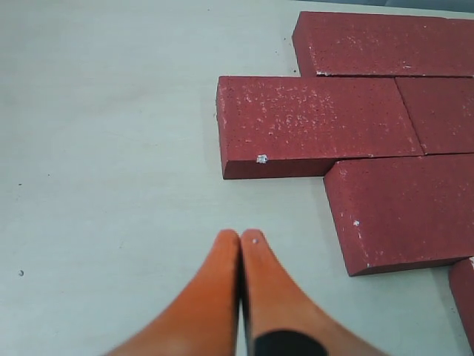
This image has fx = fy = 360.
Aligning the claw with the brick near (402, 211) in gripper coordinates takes 17.8 cm right and 11.7 cm down.
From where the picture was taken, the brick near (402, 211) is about 39.6 cm away.
